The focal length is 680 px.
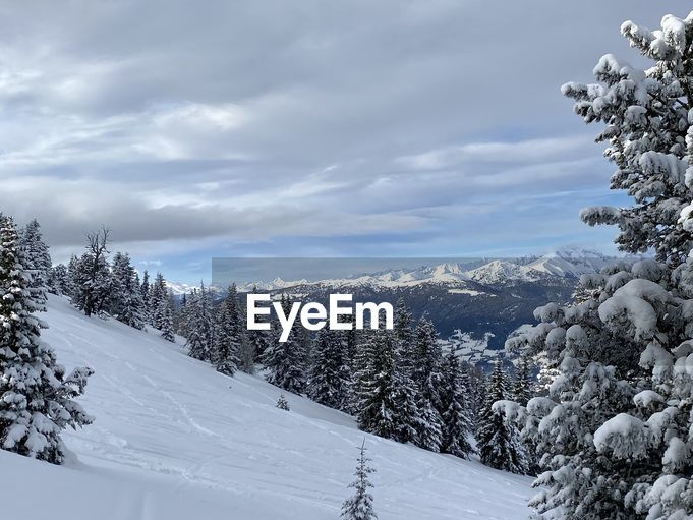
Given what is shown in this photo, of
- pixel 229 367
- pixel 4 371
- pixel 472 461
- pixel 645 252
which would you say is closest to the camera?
pixel 645 252

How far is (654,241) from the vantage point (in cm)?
855

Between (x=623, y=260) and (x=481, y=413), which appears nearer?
(x=623, y=260)

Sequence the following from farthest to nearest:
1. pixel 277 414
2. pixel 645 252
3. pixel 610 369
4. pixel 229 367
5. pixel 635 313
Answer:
pixel 229 367, pixel 277 414, pixel 645 252, pixel 610 369, pixel 635 313

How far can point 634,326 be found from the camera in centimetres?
627

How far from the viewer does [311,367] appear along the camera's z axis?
68.1 metres

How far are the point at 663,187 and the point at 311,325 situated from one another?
6636 cm

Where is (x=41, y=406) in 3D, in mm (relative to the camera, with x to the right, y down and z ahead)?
(-9094, 4467, 21196)

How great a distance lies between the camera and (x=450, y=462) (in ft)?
129

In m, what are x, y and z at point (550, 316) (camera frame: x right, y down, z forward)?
(2.30, 0.65, 7.47)

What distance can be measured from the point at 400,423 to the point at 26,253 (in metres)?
44.9

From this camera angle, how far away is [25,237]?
82171mm

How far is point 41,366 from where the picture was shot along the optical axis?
21741 mm

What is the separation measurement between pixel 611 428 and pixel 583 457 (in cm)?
214

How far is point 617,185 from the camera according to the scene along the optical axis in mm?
8820

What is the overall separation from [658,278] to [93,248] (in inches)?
3125

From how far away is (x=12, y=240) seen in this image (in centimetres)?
2324

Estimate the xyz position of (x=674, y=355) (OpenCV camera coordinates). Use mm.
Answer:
(3029, 883, 6016)

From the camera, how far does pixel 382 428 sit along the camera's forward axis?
1859 inches

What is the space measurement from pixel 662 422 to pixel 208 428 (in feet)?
103

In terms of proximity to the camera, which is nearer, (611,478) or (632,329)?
(632,329)

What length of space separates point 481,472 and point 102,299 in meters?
53.9

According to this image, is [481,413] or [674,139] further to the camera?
[481,413]
